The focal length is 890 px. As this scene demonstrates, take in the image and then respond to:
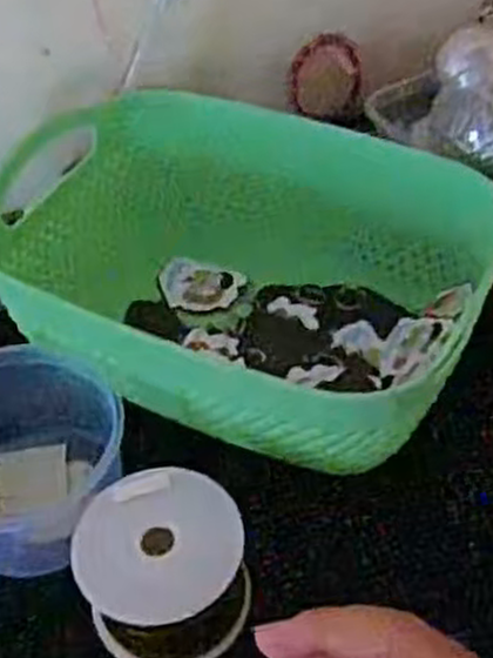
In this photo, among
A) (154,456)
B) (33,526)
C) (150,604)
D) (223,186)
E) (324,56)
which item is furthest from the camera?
(324,56)

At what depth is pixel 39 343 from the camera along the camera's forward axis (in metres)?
0.443

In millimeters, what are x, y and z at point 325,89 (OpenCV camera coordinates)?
(51, -155, 579)

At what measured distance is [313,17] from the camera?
55.7cm

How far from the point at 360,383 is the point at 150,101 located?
0.190 metres

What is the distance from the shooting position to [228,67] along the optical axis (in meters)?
0.544

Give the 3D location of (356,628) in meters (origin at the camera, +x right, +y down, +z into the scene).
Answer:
(0.036, 0.098, 0.294)

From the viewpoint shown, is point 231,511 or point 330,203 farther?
point 330,203

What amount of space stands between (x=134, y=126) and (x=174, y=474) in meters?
0.210

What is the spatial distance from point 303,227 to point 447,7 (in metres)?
0.200

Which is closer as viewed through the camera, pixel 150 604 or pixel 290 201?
pixel 150 604

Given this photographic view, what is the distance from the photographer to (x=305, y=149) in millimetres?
479

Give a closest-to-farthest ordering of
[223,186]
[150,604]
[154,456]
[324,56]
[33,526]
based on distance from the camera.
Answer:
[150,604] < [33,526] < [154,456] < [223,186] < [324,56]

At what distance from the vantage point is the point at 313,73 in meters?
0.573

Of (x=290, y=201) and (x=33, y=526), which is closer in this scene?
(x=33, y=526)

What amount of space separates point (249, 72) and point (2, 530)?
0.308m

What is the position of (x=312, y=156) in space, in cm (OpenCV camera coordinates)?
(3.6, -9.2, 47.9)

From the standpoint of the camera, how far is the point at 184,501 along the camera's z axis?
0.364m

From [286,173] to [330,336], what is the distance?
94mm

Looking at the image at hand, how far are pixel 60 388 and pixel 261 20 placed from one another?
25.7 cm

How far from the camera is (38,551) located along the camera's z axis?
0.412m

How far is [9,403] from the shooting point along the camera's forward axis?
0.433 m

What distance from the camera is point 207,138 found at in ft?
1.613
